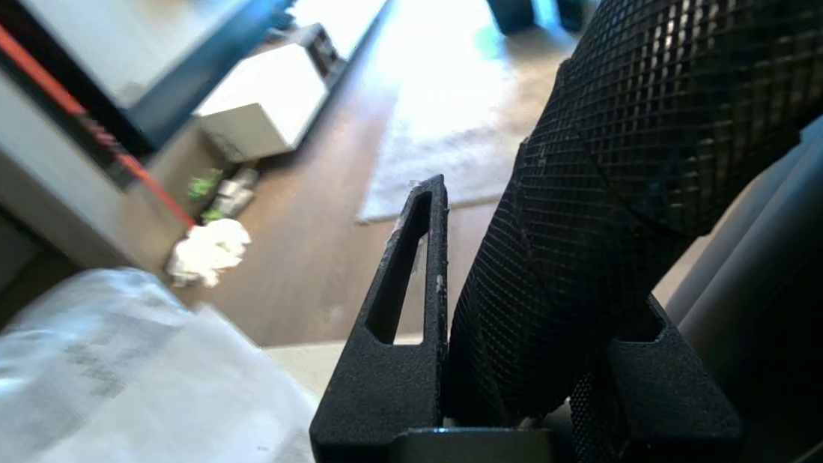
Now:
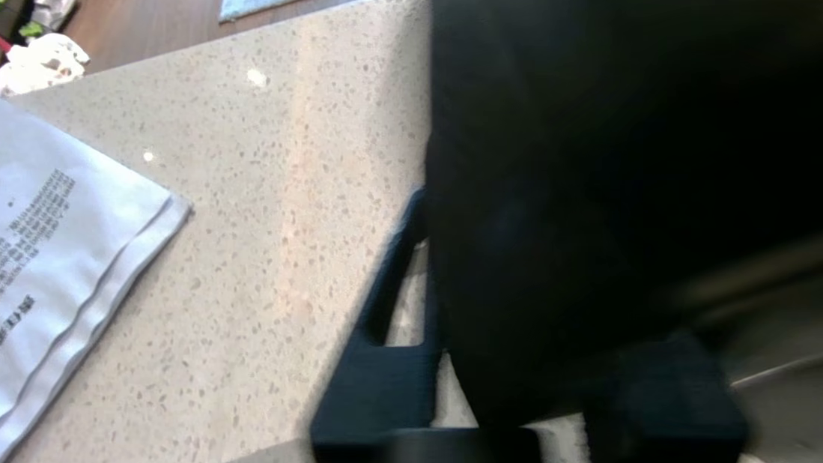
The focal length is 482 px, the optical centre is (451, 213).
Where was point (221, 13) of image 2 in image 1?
[361, 216]
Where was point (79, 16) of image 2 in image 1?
[251, 207]
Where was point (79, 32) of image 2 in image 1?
[247, 219]
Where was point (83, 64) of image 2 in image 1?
[245, 245]
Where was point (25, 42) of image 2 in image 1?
[202, 223]
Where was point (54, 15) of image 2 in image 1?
[234, 205]
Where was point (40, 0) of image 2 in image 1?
[225, 192]
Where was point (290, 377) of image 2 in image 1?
out of view
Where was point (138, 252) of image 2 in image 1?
out of view
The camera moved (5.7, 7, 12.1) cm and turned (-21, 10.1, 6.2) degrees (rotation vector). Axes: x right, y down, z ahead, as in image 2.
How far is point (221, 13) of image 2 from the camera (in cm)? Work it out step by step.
In image 1: (361, 216)
Lens distortion: small
Without the rotation = (361, 216) rotated by (21, -10.1, -6.2) degrees = (250, 43)
Parallax in y = 43 - 13 = 30 px
Pixels from centre = 43 - 213 = -170 px
Depth = (focal length · move down - pixels from centre · move ahead) / parallax = (482 · 7 - (-170) · 12.1) / 30 = (3374 - (-2057)) / 30 = 5431 / 30 = 181.0 cm
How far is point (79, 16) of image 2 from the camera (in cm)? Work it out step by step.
In image 1: (251, 207)
Lens distortion: small
Without the rotation = (251, 207) rotated by (21, -10.1, -6.2) degrees = (112, 42)
Parallax in x = 112 - 79 = 33 px
Pixels from centre = 112 - 451 = -339 px
Depth = (focal length · move right - pixels from centre · move ahead) / parallax = (482 · 5.7 - (-339) · 12.1) / 33 = (2747.4 - (-4101.9)) / 33 = 6849.3 / 33 = 207.6 cm
